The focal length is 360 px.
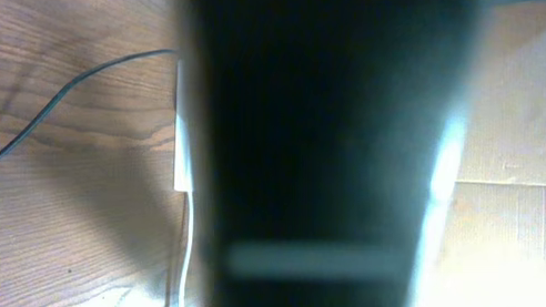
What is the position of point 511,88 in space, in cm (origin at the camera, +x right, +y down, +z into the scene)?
(53.8, -14.8, 78.2)

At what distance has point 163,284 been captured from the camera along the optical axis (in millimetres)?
557

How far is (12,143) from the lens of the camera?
321mm

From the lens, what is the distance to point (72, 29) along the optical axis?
372mm

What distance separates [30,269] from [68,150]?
118 millimetres

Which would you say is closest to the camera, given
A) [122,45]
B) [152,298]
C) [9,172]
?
[9,172]

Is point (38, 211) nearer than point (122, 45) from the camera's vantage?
Yes

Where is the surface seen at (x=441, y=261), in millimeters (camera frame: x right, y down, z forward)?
(392, 250, 829)

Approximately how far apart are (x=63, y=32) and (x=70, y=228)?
0.661ft

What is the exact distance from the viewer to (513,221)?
78.1 cm

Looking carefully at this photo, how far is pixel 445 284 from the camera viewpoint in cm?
82.4

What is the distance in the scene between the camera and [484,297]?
79.6 centimetres

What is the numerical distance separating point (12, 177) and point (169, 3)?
0.326m

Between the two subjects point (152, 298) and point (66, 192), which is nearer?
point (66, 192)

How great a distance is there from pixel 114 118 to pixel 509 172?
80.4cm

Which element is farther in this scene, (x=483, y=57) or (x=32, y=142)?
(x=483, y=57)

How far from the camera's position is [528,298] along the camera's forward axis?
2.517 feet

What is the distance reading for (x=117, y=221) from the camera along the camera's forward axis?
0.453 metres

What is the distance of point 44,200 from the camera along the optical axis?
0.356 m

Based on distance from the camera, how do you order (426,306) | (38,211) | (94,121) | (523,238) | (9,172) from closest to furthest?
(9,172)
(38,211)
(94,121)
(523,238)
(426,306)

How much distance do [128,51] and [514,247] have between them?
0.857 m

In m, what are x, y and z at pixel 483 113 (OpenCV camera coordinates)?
(0.483, -0.092, 0.801)

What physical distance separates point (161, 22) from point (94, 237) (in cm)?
30.1
